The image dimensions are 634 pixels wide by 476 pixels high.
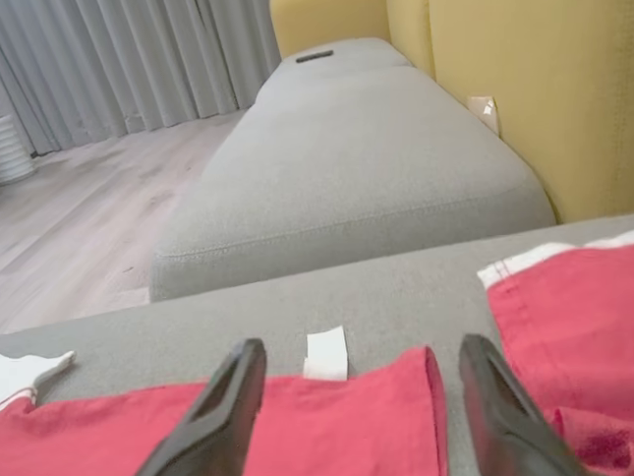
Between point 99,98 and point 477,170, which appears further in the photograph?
point 99,98

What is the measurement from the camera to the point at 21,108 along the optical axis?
12.626 ft

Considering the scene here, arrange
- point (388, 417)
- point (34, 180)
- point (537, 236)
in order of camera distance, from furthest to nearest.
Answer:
point (34, 180) > point (537, 236) > point (388, 417)

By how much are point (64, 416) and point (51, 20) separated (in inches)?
157.74

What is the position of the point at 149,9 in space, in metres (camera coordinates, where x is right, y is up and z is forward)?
(-1.099, 1.499, 3.543)

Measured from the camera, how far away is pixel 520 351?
9.04 inches

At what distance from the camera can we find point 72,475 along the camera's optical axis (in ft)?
0.828

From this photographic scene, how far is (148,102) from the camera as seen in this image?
3.789 meters

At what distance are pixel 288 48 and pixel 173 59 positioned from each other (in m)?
1.206

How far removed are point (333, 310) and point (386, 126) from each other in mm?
565

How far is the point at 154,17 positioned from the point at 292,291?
3648mm

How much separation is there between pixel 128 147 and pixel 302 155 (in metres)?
2.953

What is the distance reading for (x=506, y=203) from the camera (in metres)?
0.610

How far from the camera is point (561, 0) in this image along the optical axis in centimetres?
56.9

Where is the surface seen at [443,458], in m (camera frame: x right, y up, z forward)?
(0.059, -0.102, 0.209)

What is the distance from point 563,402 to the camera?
191 mm

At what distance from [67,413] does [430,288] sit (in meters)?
0.255

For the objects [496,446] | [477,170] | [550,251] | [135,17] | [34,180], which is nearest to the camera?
[496,446]

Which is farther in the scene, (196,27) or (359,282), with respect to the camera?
(196,27)

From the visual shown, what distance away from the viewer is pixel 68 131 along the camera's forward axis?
3902 millimetres

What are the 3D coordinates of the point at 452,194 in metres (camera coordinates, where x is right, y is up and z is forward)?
(0.172, 0.055, 0.616)

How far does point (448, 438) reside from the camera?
0.720 feet

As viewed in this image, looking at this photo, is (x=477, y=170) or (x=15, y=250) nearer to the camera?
(x=477, y=170)
